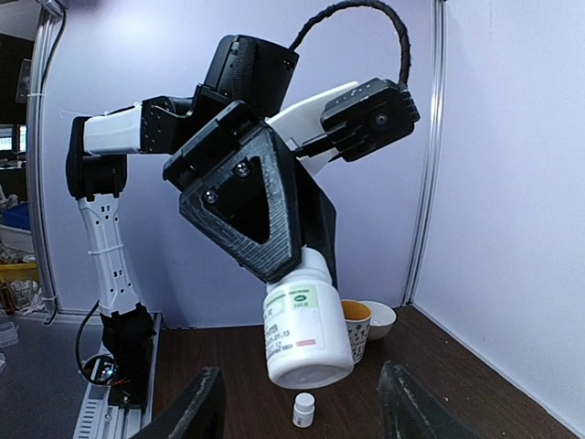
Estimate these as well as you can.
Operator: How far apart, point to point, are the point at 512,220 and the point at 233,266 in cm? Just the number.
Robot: 66.9
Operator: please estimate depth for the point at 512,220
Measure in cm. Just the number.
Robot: 58.9
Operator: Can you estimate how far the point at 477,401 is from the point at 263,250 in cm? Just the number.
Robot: 61.3
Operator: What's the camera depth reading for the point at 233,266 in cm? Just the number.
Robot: 73.4
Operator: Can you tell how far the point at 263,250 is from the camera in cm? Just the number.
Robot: 12.0
